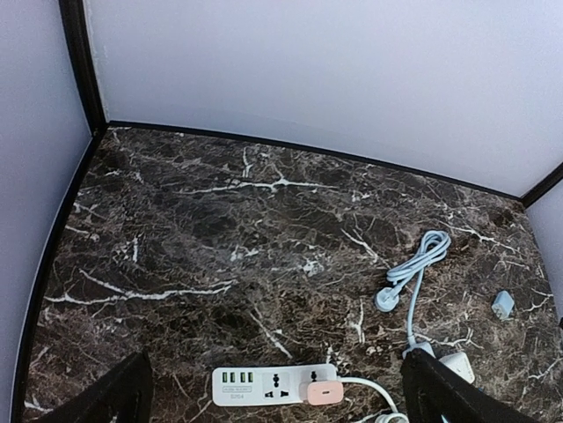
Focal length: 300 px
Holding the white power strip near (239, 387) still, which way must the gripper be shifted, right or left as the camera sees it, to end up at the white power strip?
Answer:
left
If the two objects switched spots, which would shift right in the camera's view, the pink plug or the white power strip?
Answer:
the white power strip
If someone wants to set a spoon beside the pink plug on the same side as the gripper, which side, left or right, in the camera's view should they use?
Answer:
left
